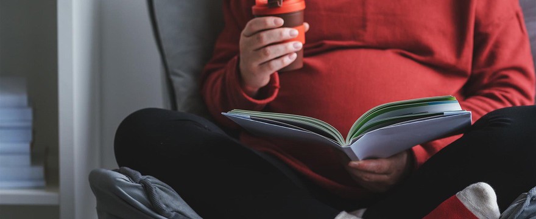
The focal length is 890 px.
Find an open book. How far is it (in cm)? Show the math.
Location: (368, 128)
Opposite edges: (225, 115), (470, 123)
Size in pixels = √((470 − 225)² + (123 − 115)²) = 245 px
Actual size ≈ 35.0 cm
Distance = focal length × actual size / size in pixels = 890 × 35.0 / 245 = 127.1 cm
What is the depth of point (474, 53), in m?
1.66
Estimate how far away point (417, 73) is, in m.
1.57
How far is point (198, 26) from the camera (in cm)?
173.4
